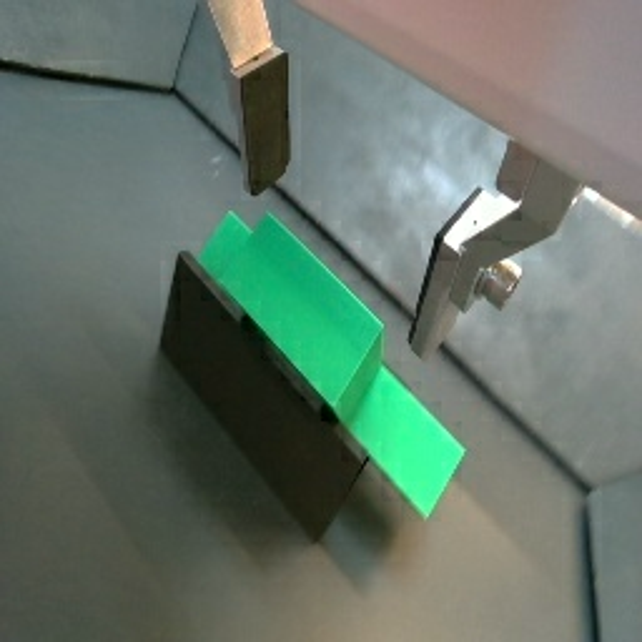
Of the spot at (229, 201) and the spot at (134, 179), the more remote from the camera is the spot at (229, 201).
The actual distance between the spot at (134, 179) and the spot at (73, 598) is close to 25.8 cm.
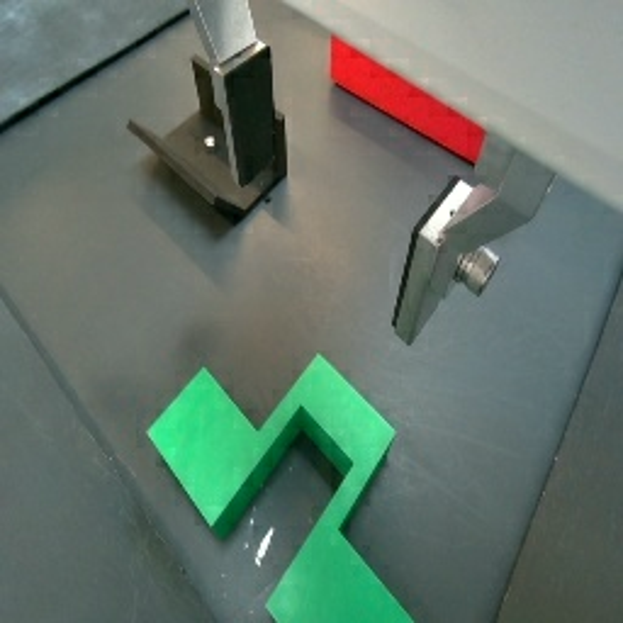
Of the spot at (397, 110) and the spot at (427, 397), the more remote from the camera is the spot at (397, 110).
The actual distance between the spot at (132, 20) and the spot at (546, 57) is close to 53.6 cm.
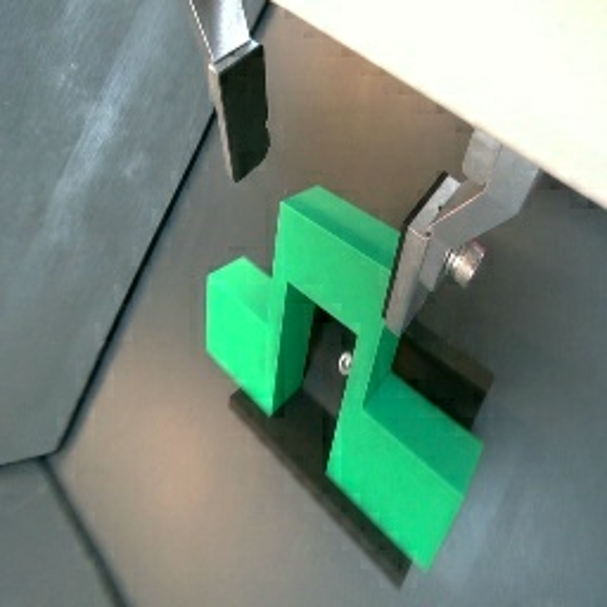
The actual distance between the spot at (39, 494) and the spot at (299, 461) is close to 25.0 cm.
